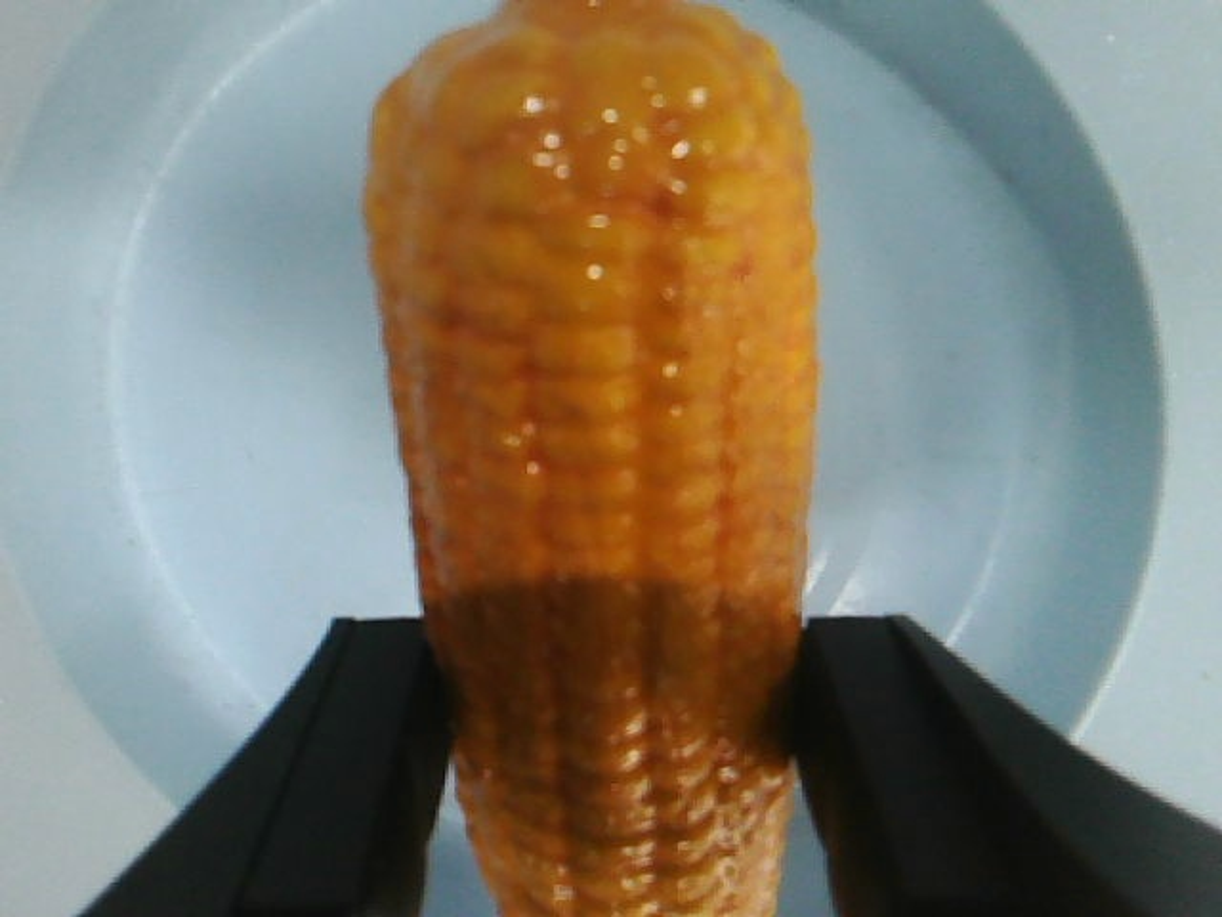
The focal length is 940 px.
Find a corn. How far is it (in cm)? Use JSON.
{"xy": [583, 383], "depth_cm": 8.4}
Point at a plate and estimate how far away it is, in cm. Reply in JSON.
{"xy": [993, 383], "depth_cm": 14.6}
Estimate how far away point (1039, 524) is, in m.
0.150
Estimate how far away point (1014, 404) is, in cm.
14.6
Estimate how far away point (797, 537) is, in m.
0.104
